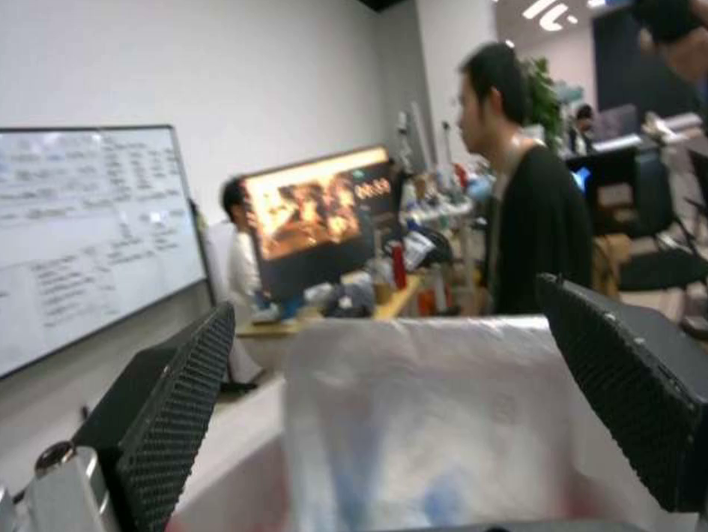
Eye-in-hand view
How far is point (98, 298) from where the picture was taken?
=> approximately 2136 mm
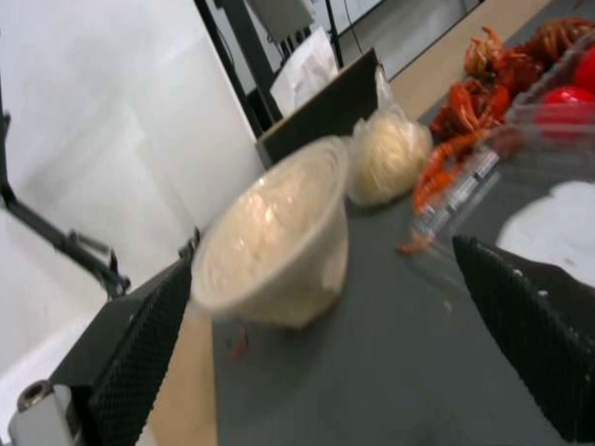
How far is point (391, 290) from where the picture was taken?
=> approximately 228 mm
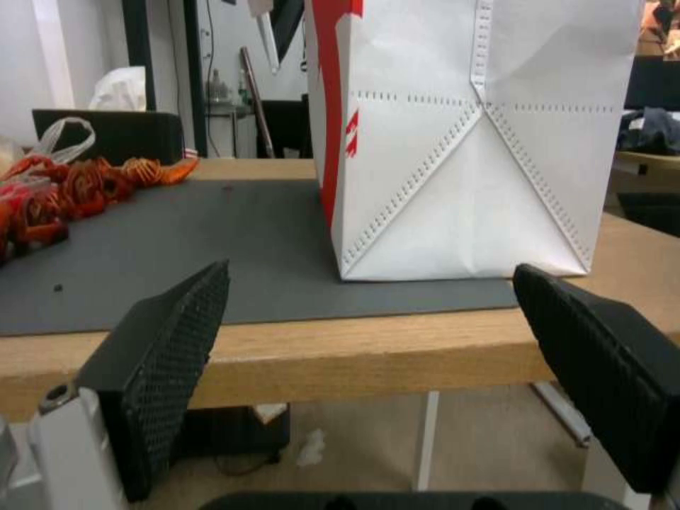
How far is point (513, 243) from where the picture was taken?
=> approximately 249 mm
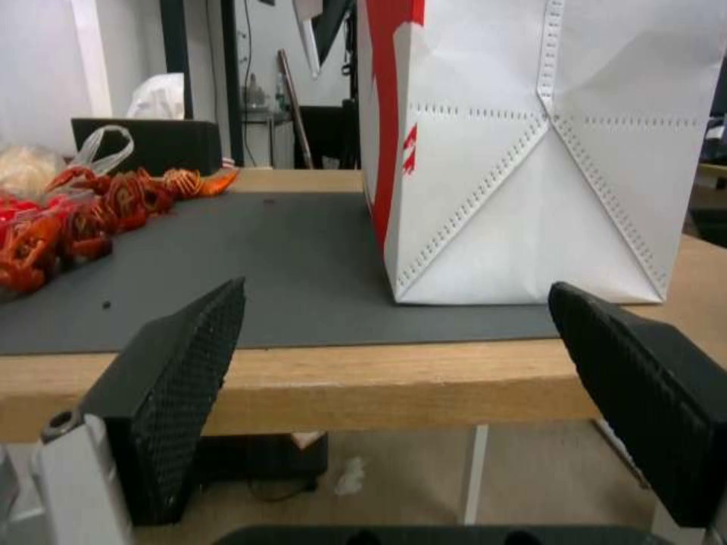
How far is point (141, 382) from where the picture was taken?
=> approximately 74 mm
